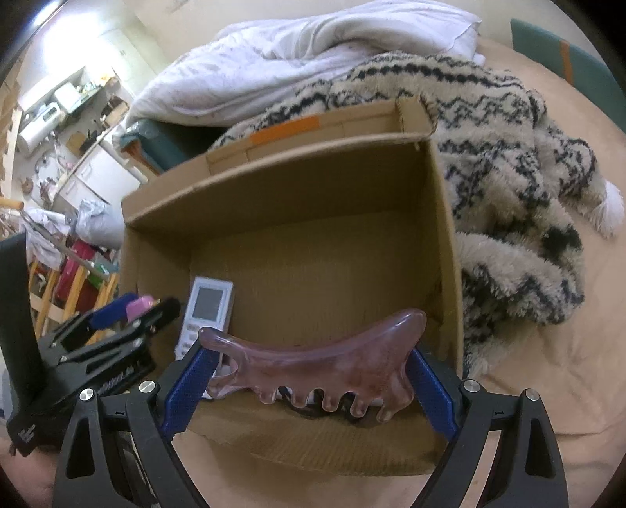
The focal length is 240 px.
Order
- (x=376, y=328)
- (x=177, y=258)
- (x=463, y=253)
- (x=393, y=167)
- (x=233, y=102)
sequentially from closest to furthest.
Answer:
1. (x=376, y=328)
2. (x=393, y=167)
3. (x=463, y=253)
4. (x=177, y=258)
5. (x=233, y=102)

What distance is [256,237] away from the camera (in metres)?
0.254

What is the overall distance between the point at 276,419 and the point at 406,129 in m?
0.306

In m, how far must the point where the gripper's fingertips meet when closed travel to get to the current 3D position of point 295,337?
0.100

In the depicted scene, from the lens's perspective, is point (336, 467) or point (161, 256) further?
point (161, 256)

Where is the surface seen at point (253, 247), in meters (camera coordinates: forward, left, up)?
(0.254, 0.063, 0.026)

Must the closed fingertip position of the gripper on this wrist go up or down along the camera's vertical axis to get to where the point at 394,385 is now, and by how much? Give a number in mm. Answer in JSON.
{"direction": "down", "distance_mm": 19}

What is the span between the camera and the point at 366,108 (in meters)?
0.242

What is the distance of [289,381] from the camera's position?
0.103 m

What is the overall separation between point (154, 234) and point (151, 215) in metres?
0.055

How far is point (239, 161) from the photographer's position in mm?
317

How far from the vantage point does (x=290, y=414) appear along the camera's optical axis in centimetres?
18.0

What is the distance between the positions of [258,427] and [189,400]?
4.18 inches

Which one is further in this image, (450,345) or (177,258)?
(177,258)

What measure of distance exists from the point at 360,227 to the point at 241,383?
0.545 feet

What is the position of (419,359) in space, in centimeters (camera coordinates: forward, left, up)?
(9.0, -4.6, -3.7)

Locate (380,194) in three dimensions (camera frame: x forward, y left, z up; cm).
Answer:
(17.6, -5.4, 6.1)

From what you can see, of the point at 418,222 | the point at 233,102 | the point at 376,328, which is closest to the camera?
the point at 376,328

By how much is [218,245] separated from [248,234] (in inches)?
1.80

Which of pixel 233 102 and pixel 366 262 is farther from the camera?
pixel 233 102

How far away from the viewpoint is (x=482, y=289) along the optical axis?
0.487 feet

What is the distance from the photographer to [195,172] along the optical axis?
1.005 ft

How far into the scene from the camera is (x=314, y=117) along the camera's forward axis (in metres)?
0.265

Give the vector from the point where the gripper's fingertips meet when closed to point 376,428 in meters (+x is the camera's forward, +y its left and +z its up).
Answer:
(0.016, -0.047, -0.079)

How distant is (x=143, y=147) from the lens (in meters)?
0.390

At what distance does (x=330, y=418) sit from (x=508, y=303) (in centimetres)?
16.5

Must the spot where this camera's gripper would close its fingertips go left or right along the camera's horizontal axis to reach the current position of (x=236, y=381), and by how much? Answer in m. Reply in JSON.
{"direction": "left", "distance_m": 0.038}
